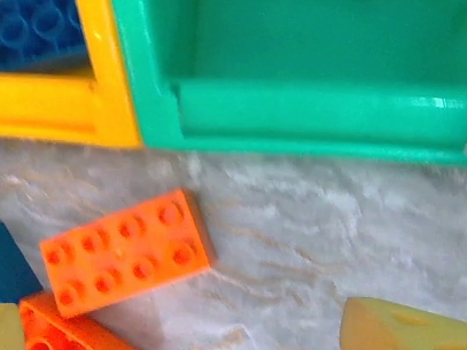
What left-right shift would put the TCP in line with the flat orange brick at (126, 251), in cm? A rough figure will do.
It's 2 cm left.

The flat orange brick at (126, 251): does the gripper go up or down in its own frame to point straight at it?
Move the gripper down.

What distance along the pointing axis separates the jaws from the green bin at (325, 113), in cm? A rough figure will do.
6 cm ahead.

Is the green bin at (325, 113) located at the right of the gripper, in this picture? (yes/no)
yes

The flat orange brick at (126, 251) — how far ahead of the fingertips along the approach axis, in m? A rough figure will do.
0.07 m forward.

